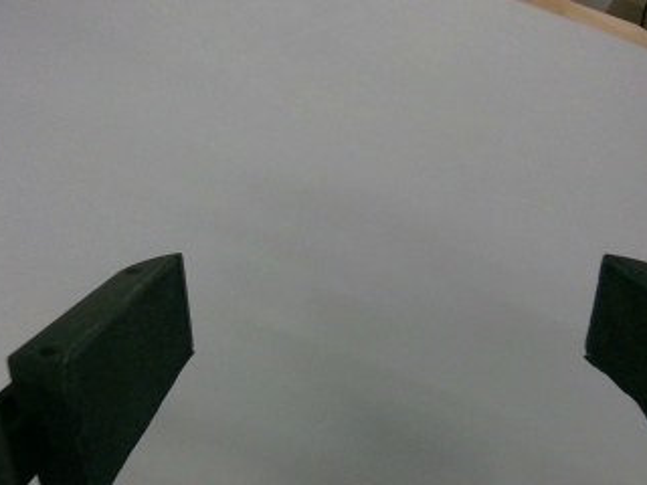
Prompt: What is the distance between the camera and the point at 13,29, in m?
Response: 0.214 m

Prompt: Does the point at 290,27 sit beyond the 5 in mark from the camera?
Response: Yep

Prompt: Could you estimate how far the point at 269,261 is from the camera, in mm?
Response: 162 mm

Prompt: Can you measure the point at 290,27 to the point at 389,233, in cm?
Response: 14.8 cm

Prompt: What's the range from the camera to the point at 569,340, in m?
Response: 0.161 m

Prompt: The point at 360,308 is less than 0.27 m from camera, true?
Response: Yep

